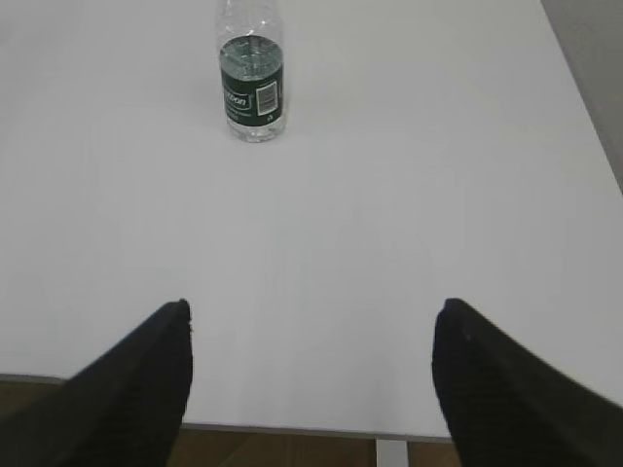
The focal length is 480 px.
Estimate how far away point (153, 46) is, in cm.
53.8
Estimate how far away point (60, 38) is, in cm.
54.5
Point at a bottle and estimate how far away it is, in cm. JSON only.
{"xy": [249, 26], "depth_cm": 38.6}
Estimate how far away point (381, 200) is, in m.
0.421
